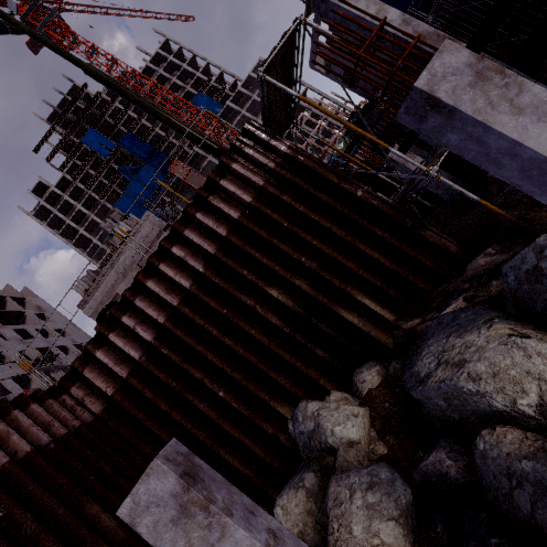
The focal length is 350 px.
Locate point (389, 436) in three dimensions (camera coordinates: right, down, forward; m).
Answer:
(1.76, 2.51, 5.60)

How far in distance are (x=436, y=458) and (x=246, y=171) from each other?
22.0 ft

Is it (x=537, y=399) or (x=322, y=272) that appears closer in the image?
(x=537, y=399)

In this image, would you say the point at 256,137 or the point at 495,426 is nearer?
the point at 495,426

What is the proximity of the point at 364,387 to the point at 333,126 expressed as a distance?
82624 mm

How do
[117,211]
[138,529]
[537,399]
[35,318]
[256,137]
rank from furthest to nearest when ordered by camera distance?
[35,318] > [117,211] > [256,137] > [537,399] > [138,529]

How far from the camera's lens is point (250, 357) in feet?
25.8

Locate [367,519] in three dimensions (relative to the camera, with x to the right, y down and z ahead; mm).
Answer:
(967, 2579, 3780)

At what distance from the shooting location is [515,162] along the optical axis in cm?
381

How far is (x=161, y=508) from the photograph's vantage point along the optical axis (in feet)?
10.2

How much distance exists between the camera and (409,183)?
362 inches

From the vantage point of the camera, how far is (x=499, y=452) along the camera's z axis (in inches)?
149

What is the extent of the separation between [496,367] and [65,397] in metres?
8.15

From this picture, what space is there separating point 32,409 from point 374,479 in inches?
252

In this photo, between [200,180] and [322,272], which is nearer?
[322,272]

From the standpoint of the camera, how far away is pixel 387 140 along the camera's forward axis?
112ft

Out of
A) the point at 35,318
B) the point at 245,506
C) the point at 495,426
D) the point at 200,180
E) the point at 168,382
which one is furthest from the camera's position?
the point at 200,180

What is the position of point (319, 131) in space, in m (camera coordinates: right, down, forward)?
(8.76, -28.34, 71.43)

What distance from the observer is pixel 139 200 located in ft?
241

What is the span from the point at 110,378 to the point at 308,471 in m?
5.05

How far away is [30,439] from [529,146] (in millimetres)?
8292

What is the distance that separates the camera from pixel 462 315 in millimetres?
5679

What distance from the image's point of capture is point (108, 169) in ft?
253
